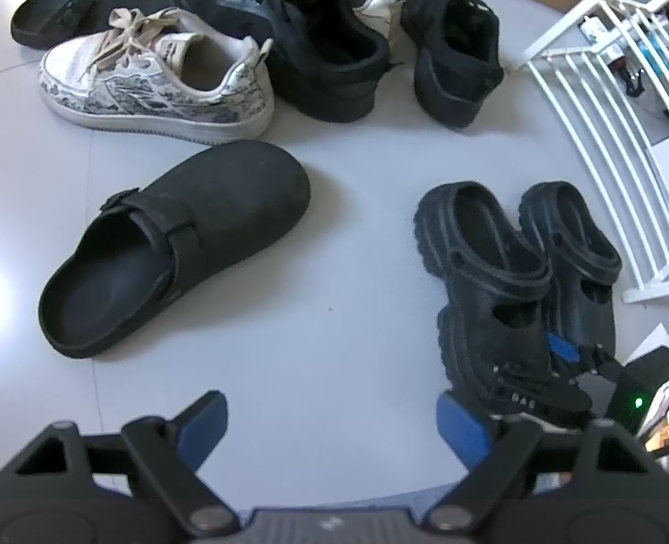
1. Depth to pixel (452, 122), please.
around 18.8 inches
2. What's the distance from my viewpoint to pixel (655, 316)?
around 21.7 inches
3. Along the viewing direction, how far away is pixel (19, 126)?
around 14.1 inches
4. Would you say pixel (600, 328) lies more than 30 inches from where the camera is?
no
5. How far do you reckon pixel (600, 328) is from pixel (314, 249)?
around 13.8 inches
6. camera to pixel (314, 249) distance pls
around 16.5 inches
